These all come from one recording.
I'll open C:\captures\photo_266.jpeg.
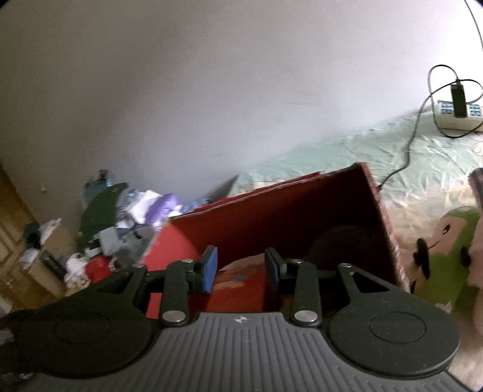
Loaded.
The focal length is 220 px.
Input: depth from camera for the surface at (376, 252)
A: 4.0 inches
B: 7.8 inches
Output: B
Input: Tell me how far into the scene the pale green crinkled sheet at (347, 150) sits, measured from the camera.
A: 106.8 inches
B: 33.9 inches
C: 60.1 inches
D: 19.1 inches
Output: D
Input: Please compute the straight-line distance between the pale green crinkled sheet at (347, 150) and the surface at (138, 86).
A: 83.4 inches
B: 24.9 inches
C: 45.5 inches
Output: B
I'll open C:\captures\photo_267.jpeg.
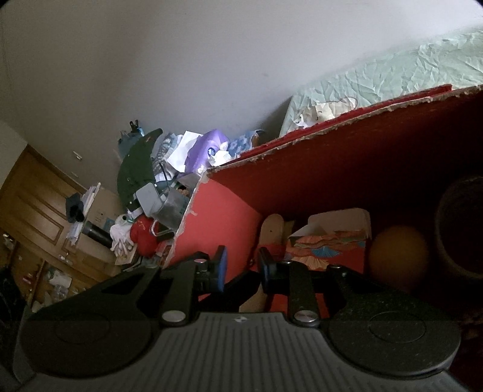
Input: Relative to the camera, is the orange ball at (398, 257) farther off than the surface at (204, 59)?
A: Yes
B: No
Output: B
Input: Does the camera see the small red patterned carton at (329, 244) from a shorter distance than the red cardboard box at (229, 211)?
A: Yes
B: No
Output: A
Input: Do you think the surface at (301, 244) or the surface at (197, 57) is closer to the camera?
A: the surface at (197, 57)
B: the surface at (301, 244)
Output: B
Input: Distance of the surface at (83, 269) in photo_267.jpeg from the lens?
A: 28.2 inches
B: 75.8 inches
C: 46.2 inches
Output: B
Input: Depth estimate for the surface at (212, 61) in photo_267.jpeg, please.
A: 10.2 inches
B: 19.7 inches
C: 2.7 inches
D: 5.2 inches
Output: B
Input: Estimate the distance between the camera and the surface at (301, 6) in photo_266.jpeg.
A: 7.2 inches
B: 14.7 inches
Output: B
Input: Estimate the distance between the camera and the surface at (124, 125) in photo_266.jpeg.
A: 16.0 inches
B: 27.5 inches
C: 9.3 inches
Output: B
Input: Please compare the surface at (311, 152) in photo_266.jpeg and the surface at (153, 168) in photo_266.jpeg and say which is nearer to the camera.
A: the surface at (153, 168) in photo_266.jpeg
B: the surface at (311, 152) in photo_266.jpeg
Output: B
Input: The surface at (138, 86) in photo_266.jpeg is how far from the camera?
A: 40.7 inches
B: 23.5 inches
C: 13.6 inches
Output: B
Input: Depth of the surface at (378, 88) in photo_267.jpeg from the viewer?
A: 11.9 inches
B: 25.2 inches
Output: A
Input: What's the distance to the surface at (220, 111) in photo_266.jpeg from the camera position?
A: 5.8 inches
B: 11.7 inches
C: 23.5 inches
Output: C
